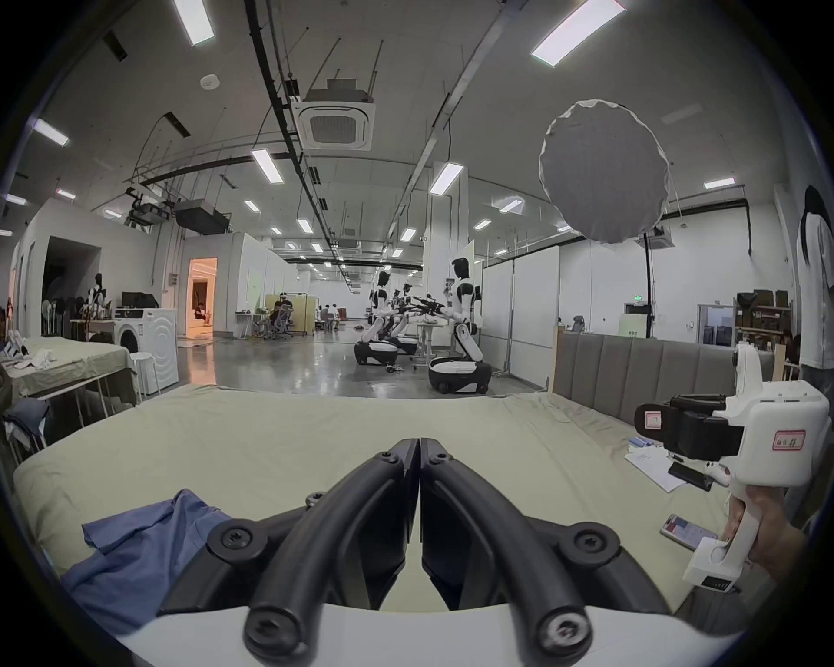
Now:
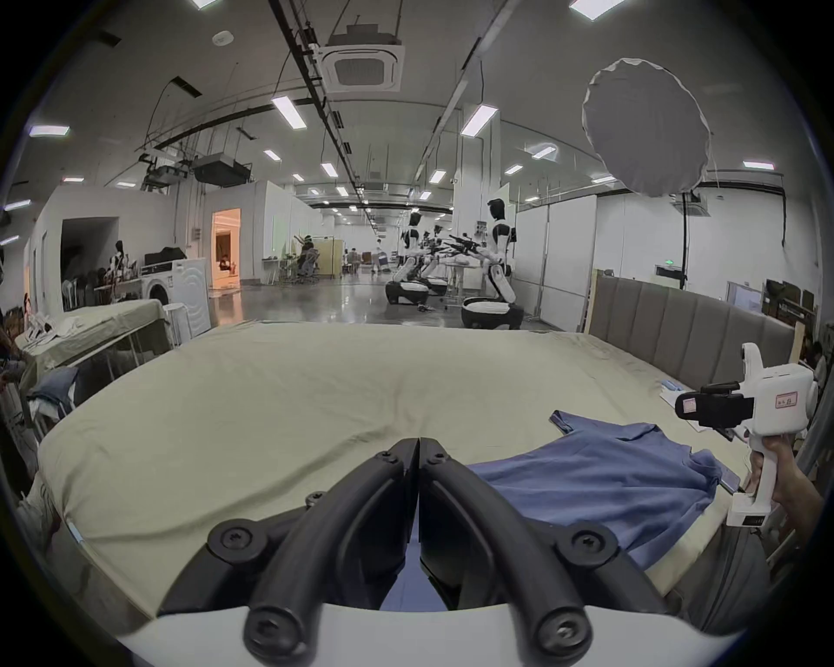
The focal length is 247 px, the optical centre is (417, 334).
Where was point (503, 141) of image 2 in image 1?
[471, 197]
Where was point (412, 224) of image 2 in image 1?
[381, 284]
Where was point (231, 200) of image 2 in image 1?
[209, 249]
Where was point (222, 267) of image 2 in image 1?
[197, 316]
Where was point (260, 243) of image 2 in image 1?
[234, 295]
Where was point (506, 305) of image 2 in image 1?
[472, 364]
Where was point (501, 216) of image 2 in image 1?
[465, 275]
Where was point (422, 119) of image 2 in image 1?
[394, 176]
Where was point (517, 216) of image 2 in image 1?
[484, 271]
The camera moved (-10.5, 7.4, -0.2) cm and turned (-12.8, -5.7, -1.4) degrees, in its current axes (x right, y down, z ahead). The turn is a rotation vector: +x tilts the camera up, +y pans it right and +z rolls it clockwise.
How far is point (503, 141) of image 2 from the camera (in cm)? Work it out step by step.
Match in image 1: (471, 197)
Lens distortion: too large to triangulate
Depth ≈ 578.3 cm
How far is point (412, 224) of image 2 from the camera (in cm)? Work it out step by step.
Match in image 1: (381, 284)
Lens distortion: small
Without the rotation = (381, 284) rotated by (12.8, 5.7, 1.4) degrees = (406, 223)
Parallax in x = 406 - 412 = -6 px, too small to triangulate
Depth ≈ 384.8 cm
